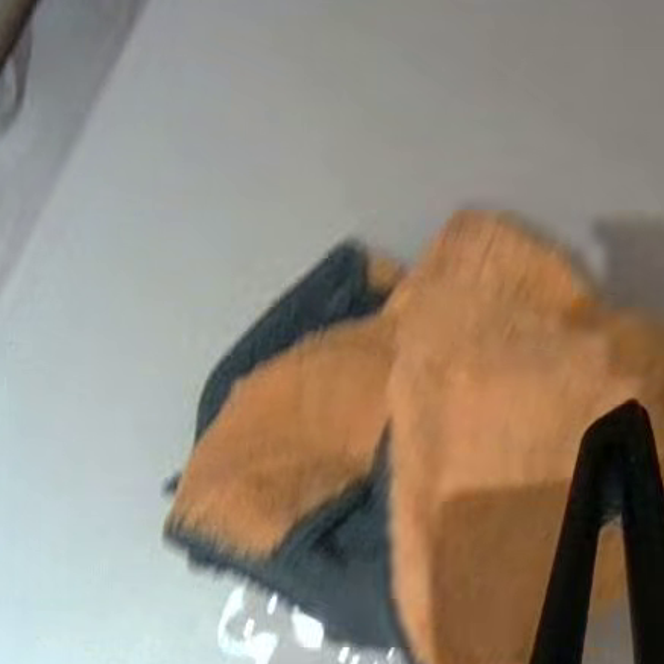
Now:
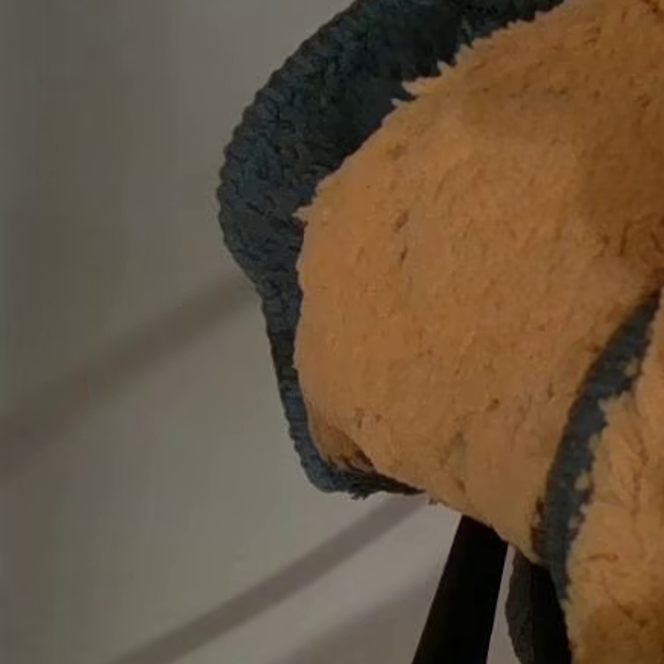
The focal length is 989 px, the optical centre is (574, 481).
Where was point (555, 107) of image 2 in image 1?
moved
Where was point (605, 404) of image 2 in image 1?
moved
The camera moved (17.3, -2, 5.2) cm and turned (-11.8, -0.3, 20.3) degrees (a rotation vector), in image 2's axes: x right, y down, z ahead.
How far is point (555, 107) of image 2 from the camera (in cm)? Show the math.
In image 1: it moved, so can't triangulate
Depth ≈ 8.3 cm
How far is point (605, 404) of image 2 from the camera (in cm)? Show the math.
In image 1: it moved, so can't triangulate
Depth ≈ 7.8 cm
